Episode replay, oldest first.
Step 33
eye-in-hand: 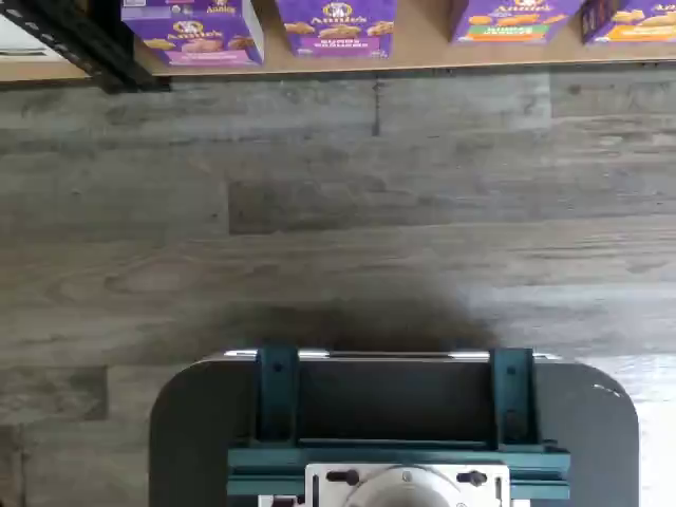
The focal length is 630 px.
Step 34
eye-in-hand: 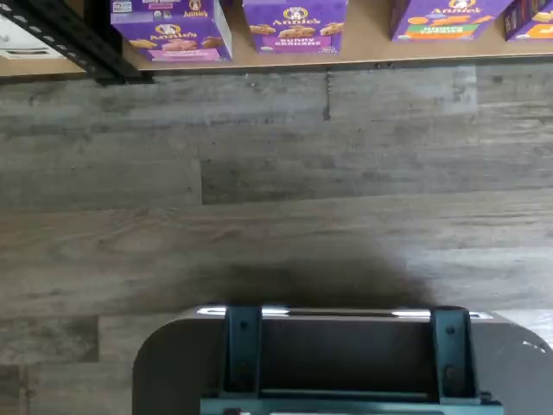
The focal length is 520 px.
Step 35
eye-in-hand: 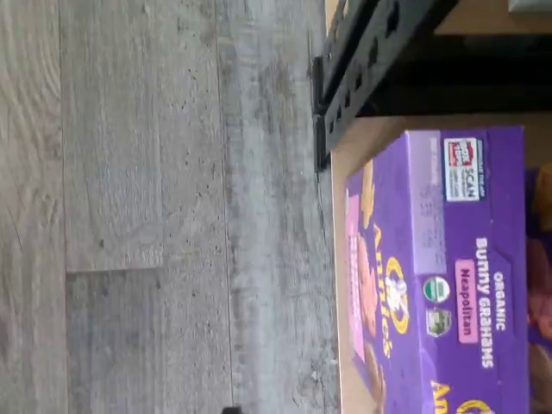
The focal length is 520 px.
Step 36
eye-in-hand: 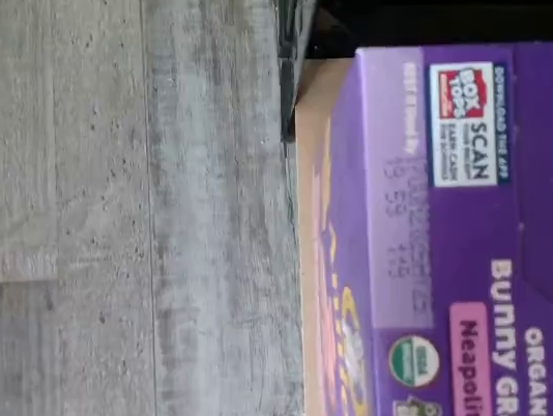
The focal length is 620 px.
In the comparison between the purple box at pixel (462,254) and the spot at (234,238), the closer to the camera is the purple box at pixel (462,254).
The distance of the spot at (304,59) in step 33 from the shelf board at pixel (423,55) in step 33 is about 17.0 centimeters.
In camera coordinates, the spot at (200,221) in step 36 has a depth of 39.7 centimeters.
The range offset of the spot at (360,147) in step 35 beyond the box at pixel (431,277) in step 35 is 20.5 centimeters.
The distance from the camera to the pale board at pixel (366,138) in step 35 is 40.9 centimeters.
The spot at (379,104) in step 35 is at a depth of 36.5 centimeters.
